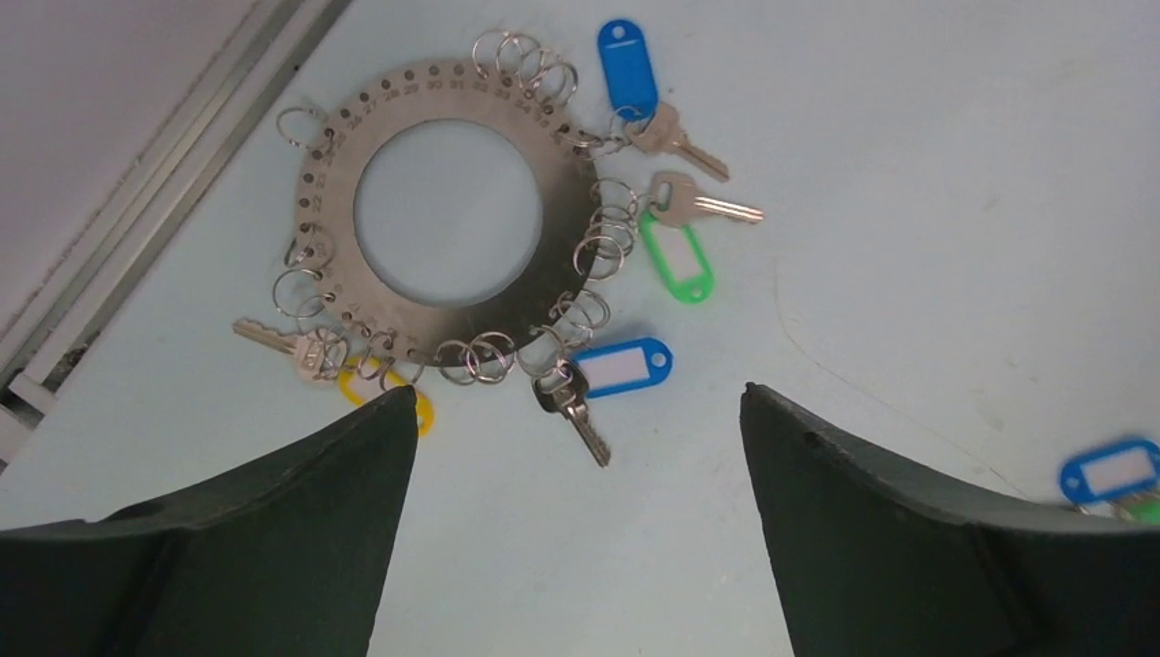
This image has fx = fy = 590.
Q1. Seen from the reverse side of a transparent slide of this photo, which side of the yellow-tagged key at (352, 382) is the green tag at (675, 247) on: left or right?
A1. left

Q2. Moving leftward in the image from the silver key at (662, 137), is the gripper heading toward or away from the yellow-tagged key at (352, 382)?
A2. toward

